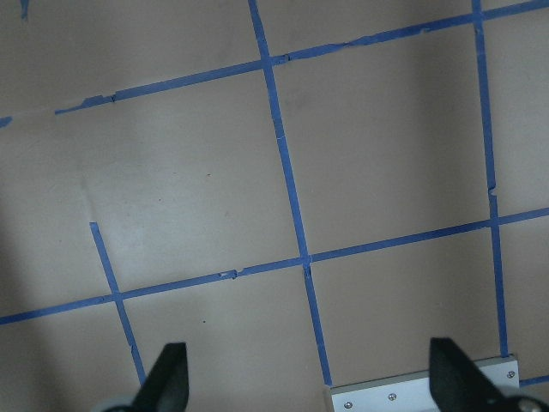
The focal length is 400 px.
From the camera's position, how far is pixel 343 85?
0.453 meters

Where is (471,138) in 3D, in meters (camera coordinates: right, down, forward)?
(0.226, -0.076, 0.468)

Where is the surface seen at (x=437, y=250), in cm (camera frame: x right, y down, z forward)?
(20.0, 5.9, 50.0)

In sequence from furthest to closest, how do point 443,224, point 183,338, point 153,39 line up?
point 183,338 → point 443,224 → point 153,39

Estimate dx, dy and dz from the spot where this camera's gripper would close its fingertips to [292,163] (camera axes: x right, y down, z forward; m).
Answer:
(0.004, -0.108, 0.313)

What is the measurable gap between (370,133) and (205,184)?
8.05 inches

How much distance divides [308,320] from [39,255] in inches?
13.81

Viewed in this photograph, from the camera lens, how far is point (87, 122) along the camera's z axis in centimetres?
45.9

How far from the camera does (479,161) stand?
47.4cm

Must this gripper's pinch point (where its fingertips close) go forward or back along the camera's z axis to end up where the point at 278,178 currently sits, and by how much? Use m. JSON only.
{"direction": "forward", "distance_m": 0.317}

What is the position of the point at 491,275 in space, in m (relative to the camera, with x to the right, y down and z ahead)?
(0.273, 0.093, 0.509)

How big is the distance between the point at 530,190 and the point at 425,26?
0.236 metres

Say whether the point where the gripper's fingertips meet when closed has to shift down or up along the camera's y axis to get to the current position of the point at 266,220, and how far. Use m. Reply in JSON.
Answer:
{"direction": "up", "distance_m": 0.039}

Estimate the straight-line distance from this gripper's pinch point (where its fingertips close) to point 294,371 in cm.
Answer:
41.6

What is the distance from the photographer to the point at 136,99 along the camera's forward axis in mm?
454

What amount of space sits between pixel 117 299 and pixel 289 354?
0.237 m

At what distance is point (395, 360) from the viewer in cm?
53.7

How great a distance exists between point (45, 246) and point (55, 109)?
0.170 metres

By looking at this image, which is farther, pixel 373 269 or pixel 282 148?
pixel 373 269

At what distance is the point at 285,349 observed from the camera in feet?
1.743

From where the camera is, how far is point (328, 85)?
1.484ft

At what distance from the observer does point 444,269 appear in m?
0.507

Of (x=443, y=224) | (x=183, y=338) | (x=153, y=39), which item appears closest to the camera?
(x=153, y=39)

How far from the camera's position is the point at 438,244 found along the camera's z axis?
498mm

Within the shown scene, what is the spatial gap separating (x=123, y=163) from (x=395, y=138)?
1.059 ft

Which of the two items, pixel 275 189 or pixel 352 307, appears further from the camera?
pixel 352 307
